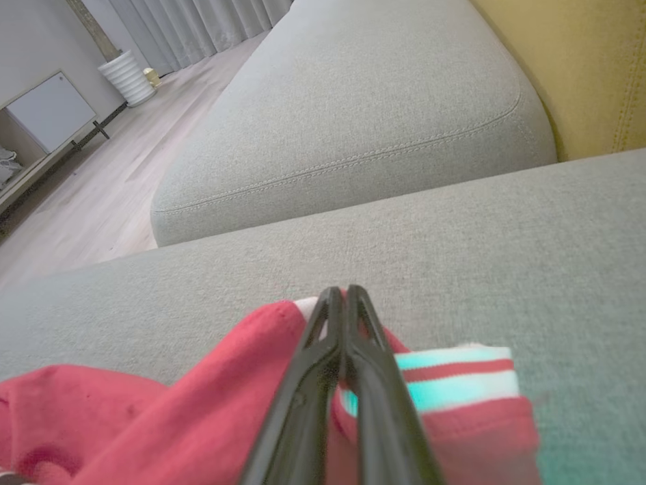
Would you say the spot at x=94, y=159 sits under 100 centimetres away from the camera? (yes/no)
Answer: No
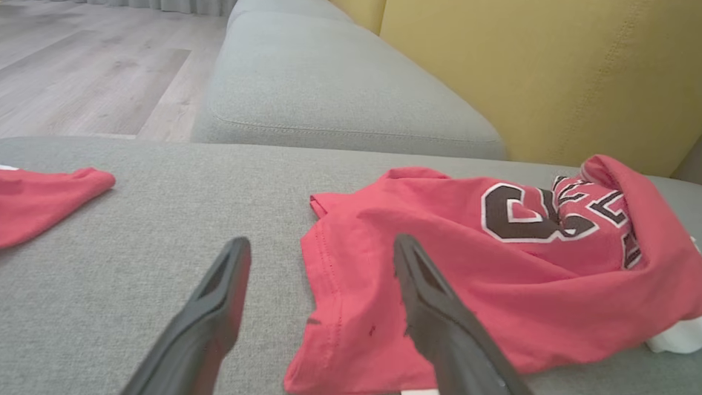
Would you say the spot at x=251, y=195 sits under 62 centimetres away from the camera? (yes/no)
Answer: Yes
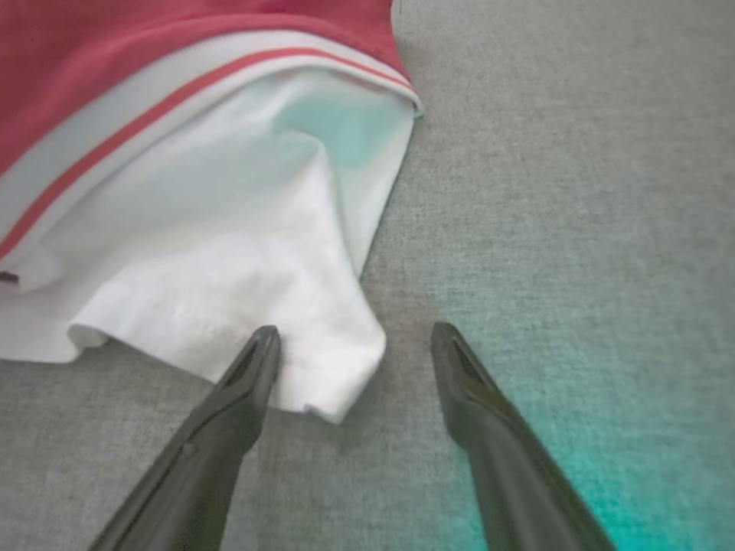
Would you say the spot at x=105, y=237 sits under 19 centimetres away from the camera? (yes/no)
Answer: Yes
